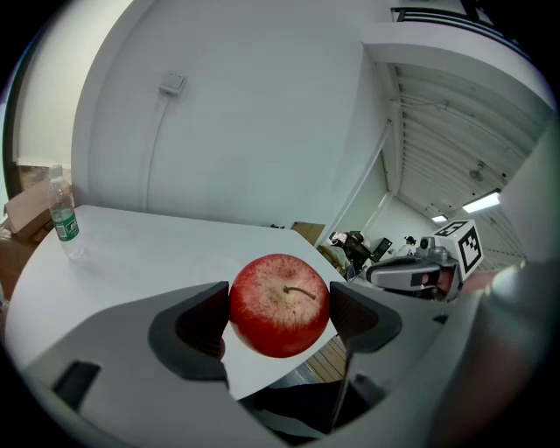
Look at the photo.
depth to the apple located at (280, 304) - 7.0 centimeters
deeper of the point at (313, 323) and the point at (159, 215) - the point at (159, 215)
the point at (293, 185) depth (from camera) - 86.7 centimeters
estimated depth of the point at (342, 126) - 81.5 centimeters
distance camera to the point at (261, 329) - 6.1 centimeters
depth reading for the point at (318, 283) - 8.5 centimeters
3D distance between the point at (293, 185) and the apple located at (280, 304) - 85.6 centimeters
